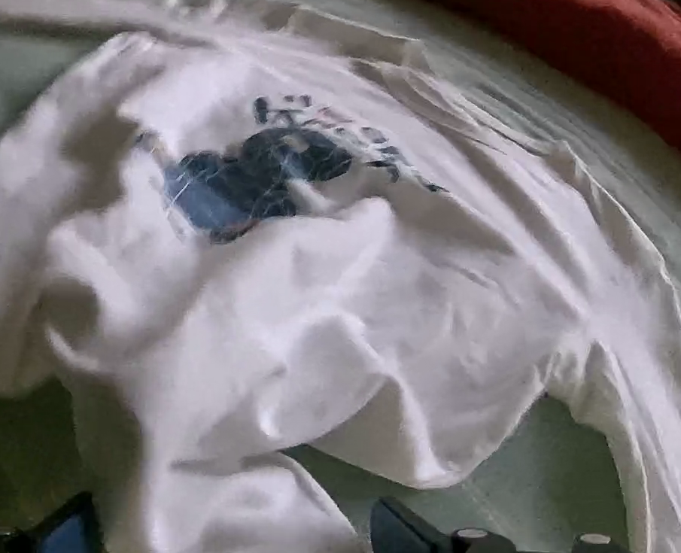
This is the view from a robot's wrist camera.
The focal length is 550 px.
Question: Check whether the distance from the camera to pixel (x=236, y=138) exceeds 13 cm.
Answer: Yes

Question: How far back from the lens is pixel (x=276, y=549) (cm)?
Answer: I'd say 13 cm.

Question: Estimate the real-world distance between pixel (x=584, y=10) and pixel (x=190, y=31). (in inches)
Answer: About 16 in apart.

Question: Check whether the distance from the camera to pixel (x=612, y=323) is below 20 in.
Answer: Yes

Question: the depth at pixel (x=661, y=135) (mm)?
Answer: It's 524 mm away.

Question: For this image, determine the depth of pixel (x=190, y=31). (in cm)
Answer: It's 42 cm away.

